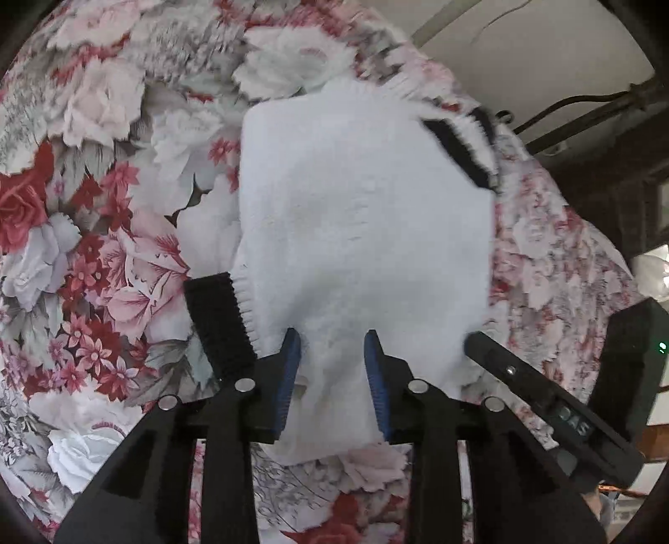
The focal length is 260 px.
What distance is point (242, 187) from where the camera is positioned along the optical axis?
11.8 centimetres

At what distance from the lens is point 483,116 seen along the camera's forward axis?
6.53 inches

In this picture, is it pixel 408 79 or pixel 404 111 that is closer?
pixel 404 111

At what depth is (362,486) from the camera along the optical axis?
13.4 cm

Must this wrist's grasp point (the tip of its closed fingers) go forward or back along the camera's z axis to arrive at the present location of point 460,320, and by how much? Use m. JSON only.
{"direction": "forward", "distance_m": 0.026}

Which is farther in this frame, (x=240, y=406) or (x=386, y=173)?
(x=386, y=173)

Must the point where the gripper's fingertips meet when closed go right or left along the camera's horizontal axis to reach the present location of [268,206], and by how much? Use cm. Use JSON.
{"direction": "left", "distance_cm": 3.0}

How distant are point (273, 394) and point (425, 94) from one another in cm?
26.8

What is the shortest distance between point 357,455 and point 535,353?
0.290 meters

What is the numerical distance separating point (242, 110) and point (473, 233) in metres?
0.173

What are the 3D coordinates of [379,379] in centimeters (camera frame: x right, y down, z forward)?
(1.7, 3.7, 8.6)

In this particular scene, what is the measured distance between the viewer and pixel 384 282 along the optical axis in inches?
5.42

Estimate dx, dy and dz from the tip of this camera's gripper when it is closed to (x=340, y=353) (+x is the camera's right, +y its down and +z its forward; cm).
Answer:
(0.5, 0.6, 0.1)

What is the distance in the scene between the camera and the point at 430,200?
0.147 meters

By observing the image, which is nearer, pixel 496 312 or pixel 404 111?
pixel 404 111

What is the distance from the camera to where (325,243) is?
4.96 inches

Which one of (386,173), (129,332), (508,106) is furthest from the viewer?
(508,106)

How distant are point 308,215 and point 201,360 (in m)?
0.091

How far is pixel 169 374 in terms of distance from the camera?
0.103 m

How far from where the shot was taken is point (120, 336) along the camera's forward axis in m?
0.092

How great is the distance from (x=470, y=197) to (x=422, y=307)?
89 millimetres

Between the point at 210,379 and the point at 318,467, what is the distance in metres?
0.086

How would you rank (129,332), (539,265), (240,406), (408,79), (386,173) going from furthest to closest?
(539,265) > (408,79) > (386,173) > (129,332) > (240,406)

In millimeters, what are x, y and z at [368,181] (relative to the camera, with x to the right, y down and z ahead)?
(20, -51, 133)

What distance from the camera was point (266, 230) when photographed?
11.8 centimetres

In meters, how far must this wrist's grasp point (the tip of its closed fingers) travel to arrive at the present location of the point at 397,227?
0.072

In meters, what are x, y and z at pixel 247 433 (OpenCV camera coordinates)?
(-0.024, 0.046, 0.061)
